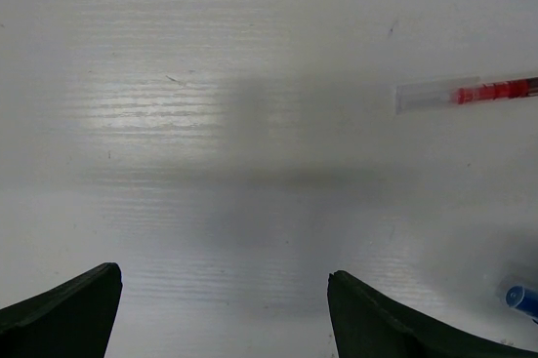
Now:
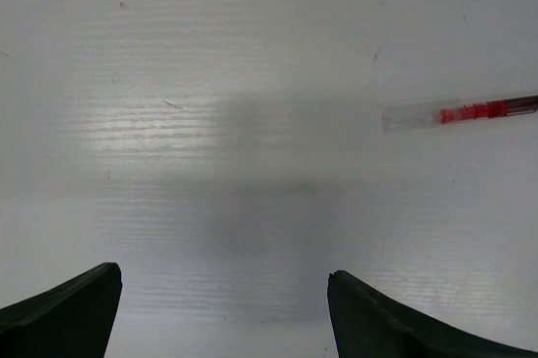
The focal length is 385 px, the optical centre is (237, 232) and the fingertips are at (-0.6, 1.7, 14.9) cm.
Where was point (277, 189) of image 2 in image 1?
[284, 173]
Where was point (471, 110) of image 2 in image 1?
[491, 90]
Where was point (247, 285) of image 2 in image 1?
[251, 270]
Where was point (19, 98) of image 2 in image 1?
[16, 71]
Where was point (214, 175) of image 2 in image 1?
[218, 155]
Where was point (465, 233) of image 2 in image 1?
[478, 220]
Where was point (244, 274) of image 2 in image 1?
[248, 259]
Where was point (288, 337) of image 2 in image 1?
[292, 322]
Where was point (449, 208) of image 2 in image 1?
[463, 194]
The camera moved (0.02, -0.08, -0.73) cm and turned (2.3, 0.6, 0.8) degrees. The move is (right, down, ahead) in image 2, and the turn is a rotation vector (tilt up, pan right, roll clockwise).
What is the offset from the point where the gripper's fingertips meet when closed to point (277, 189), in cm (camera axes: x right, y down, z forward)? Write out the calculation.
Match in image 1: (284, 173)
Lens distortion: small
Without the rotation = (284, 173) rotated by (-2.3, -0.6, -0.8) degrees = (279, 188)
Shift in x = 279 - 277 = 2 px, too small to triangulate
Depth by eye ~ 22.7 cm
Right of the camera = (x - centre x) * depth / focal length = (277 - 237) * 22.7 / 385 = 2.4 cm
Down from the camera = (y - centre y) * depth / focal length = (189 - 232) * 22.7 / 385 = -2.5 cm
From the fingertips = (right, down, depth) - fingertips = (2.4, -2.5, 22.7) - (-0.6, 1.7, 14.9) = (3.0, -4.2, 7.8) cm
Is that point where the fingertips would close? no
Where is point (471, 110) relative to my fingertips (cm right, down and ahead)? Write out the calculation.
Match in image 1: (491, 90)
Lens distortion: small
Without the rotation = (491, 90) rotated by (-2.3, -0.6, -0.8) degrees = (480, 105)
Shift in x = 480 - 471 = 9 px, too small to triangulate
Depth by eye ~ 21.4 cm
Right of the camera ~ 13.2 cm
Down from the camera ~ -6.9 cm
From the fingertips = (right, down, depth) - fingertips = (13.2, -6.9, 21.4) - (-0.6, 1.7, 14.9) = (13.8, -8.6, 6.5) cm
Is that point where the fingertips would close? no
